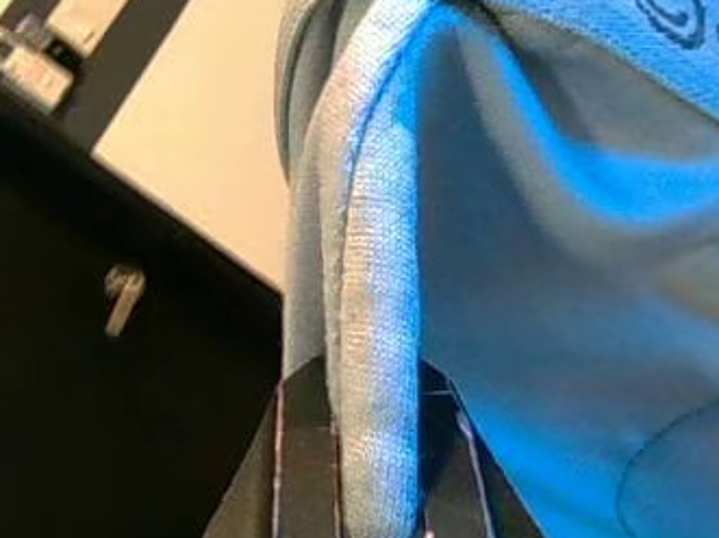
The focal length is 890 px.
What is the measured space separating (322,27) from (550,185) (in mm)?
37

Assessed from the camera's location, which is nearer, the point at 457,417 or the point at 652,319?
the point at 457,417

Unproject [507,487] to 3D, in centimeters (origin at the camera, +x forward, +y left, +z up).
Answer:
(8.2, -1.3, -2.0)

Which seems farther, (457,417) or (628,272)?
(628,272)

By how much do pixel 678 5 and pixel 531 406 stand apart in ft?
0.192

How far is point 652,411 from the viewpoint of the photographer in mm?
137

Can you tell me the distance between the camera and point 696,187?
12.4 cm

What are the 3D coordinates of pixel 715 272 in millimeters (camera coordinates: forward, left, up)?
(131, -51, 0)

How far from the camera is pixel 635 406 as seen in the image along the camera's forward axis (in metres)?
0.135

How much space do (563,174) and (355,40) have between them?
3.7cm

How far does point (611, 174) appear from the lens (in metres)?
0.121

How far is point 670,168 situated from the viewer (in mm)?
123

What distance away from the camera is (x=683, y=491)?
0.142 m

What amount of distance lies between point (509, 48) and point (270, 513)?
0.219 ft

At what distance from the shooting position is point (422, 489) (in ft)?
0.258

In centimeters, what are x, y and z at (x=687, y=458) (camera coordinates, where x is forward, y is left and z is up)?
(14.2, -5.1, -3.0)

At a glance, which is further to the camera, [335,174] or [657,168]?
[657,168]

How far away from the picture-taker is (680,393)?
5.43 inches

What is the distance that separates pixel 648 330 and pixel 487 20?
0.052m

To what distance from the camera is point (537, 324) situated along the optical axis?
12.6cm
